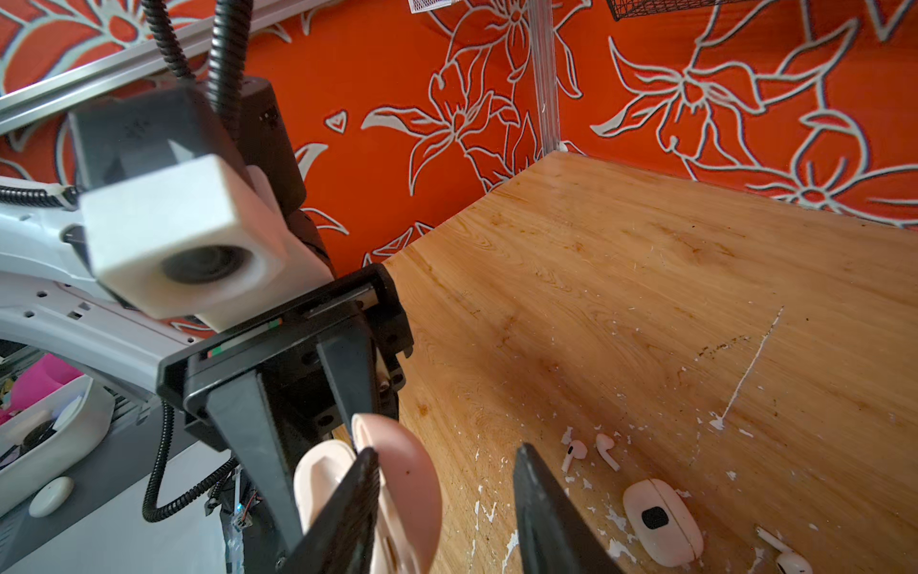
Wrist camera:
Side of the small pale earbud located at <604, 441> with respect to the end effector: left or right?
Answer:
right
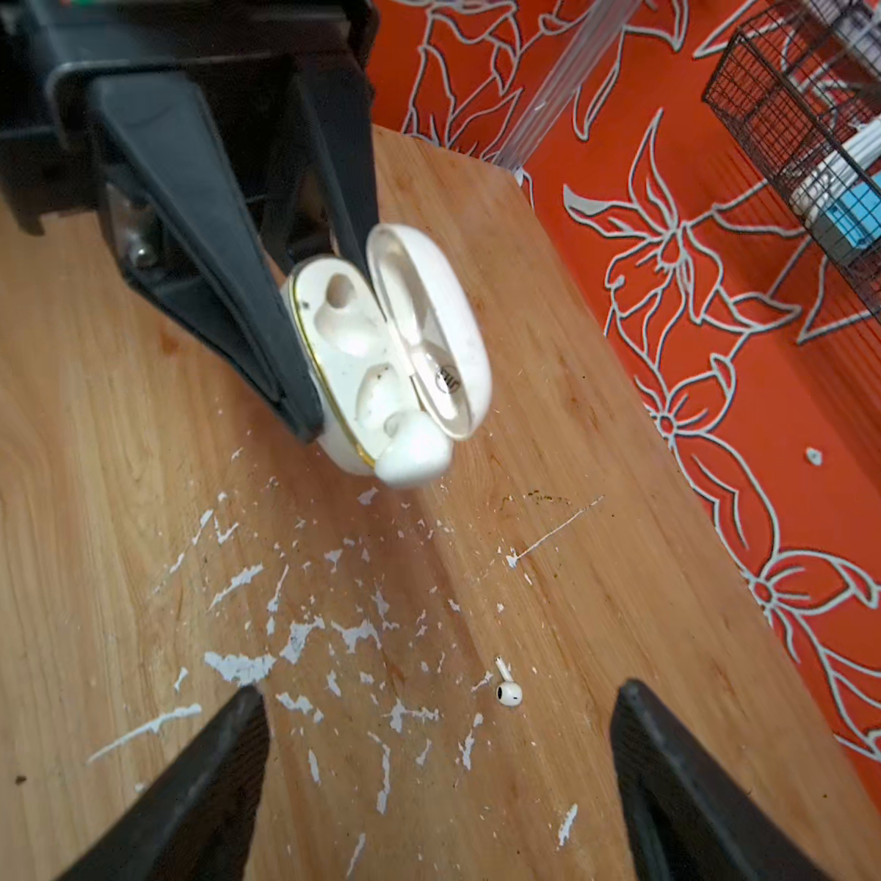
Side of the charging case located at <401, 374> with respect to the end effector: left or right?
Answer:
left
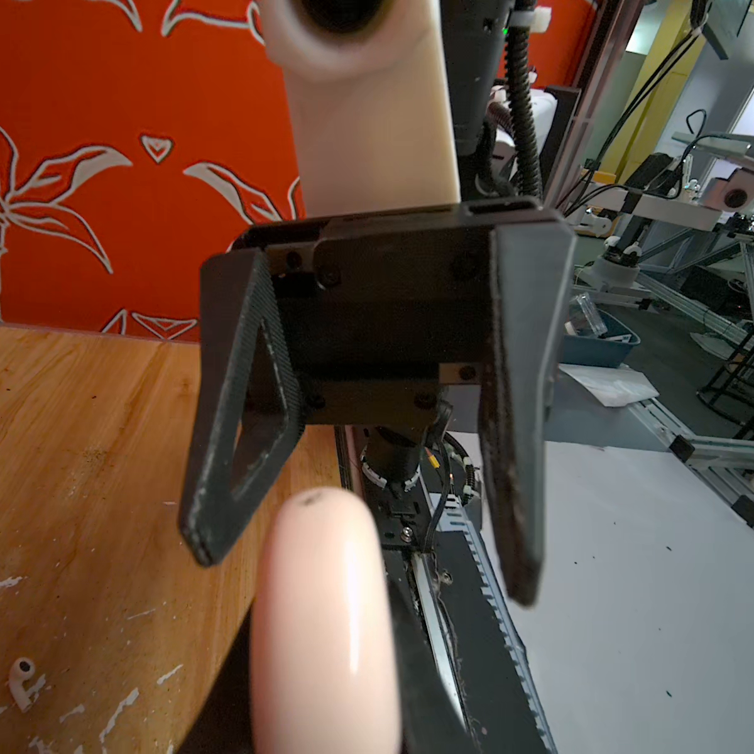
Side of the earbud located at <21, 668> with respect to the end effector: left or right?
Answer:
left
